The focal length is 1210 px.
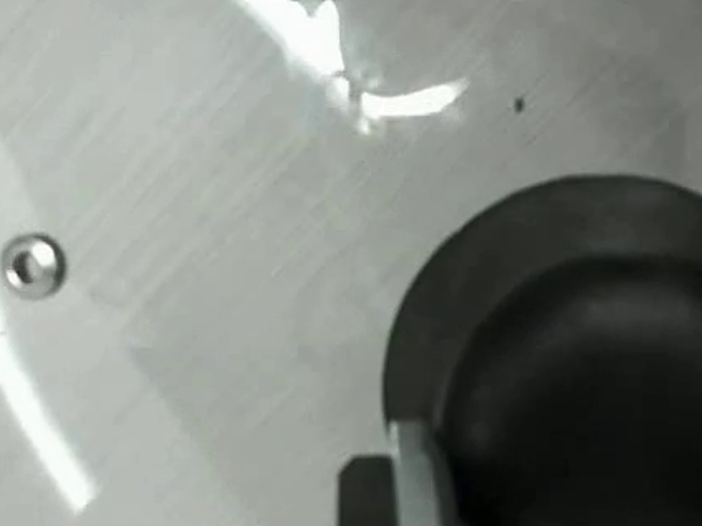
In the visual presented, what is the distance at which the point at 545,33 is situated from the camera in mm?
394

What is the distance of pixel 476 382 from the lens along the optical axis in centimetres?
15.3

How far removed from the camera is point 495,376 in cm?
15.1

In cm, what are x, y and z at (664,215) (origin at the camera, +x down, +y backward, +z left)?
(-0.6, -16.1, -4.2)

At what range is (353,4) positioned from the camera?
1.307 feet

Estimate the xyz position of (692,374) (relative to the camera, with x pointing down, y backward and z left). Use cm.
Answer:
(1.4, -14.8, -4.2)

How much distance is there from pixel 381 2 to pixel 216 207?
0.087 meters

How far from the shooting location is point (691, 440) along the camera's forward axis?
149 millimetres

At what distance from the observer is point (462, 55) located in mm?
399

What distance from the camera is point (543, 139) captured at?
40.2 cm

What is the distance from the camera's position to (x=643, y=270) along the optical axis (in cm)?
15.2

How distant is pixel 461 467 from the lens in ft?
0.510

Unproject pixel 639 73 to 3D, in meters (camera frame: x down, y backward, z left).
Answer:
(-0.061, -0.395, -0.093)

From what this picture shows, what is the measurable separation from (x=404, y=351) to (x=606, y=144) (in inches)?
9.82
